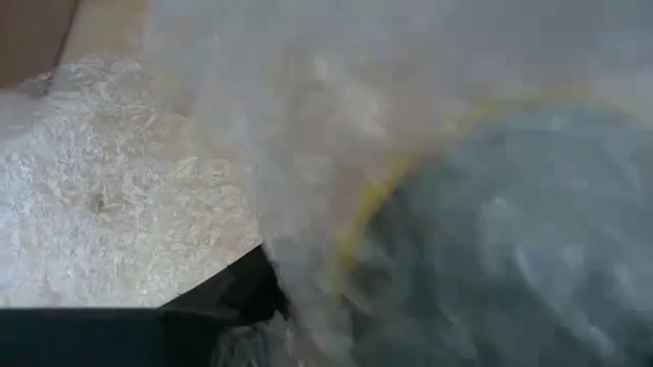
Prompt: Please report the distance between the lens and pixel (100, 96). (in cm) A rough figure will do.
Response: 20 centimetres.

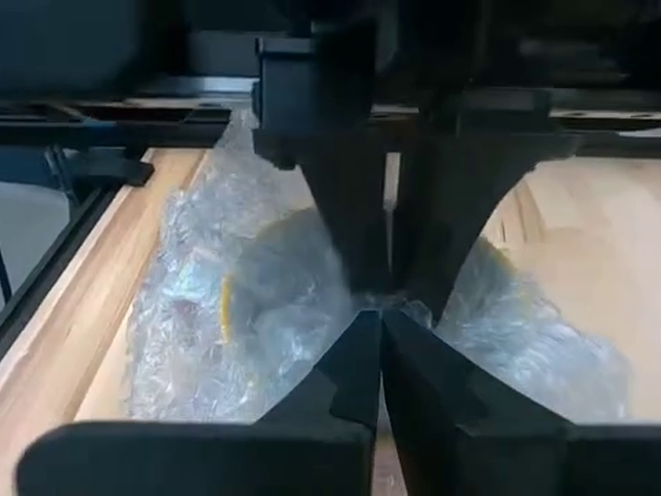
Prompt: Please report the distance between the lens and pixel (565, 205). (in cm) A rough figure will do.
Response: 32 centimetres.

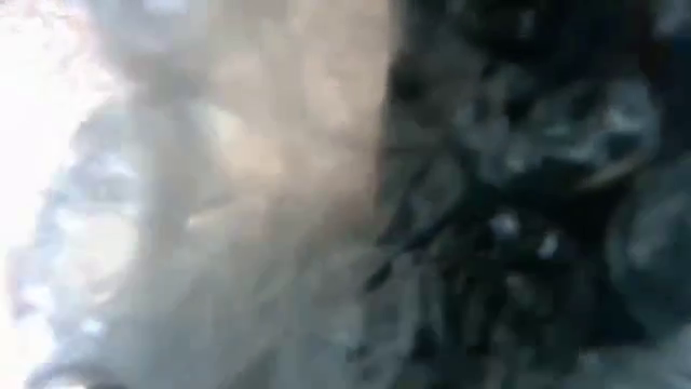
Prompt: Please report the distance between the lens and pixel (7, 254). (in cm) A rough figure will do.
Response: 17 centimetres.

